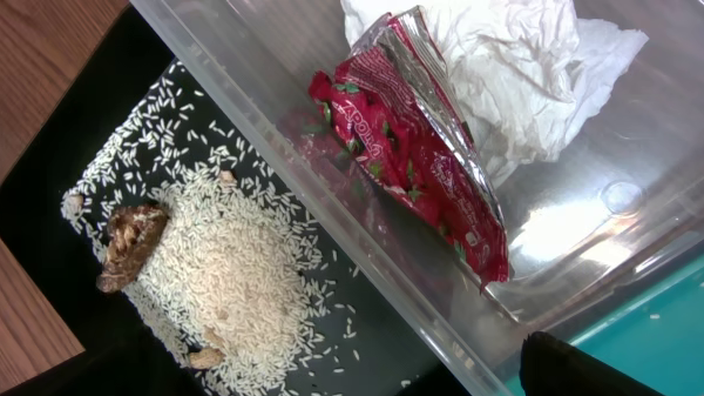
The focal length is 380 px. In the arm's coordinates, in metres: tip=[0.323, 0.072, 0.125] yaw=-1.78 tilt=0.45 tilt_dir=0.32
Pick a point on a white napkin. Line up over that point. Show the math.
White napkin: at (536, 60)
Spot straight below the gripper: (391, 256)
Offset right in the picture: about 0.065 m
Offset up in the picture: about 0.095 m
Picture right, in the arm's axes = (cos(yaw), sin(yaw)) = (cos(-1.78), sin(-1.78)) = (-0.208, -0.978)
Picture up, in the arm's axes = (-sin(yaw), cos(yaw)) = (0.978, -0.208)
Move = offset right * picture right + offset up * picture up = 0.065 * (-0.208, -0.978) + 0.095 * (0.978, -0.208) = (0.079, -0.083) m
Target = tip + move = (0.323, 0.072) + (0.079, -0.083) = (0.402, -0.011) m
Distance to move = sqrt(0.079^2 + (-0.083)^2) = 0.115 m
Lined up already (within 0.02 m)? 0.115 >= 0.02, so no
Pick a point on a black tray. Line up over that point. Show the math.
Black tray: at (130, 60)
Spot straight below the gripper: (391, 256)
Offset right in the picture: about -0.157 m
Offset up in the picture: about 0.114 m
Picture right, in the arm's axes = (cos(yaw), sin(yaw)) = (cos(-1.78), sin(-1.78)) = (-0.208, -0.978)
Picture up, in the arm's axes = (-sin(yaw), cos(yaw)) = (0.978, -0.208)
Move = offset right * picture right + offset up * picture up = -0.157 * (-0.208, -0.978) + 0.114 * (0.978, -0.208) = (0.144, 0.130) m
Target = tip + move = (0.323, 0.072) + (0.144, 0.130) = (0.467, 0.202) m
Distance to move = sqrt(0.144^2 + 0.130^2) = 0.194 m
Lined up already (within 0.02 m)? 0.194 >= 0.02, so no
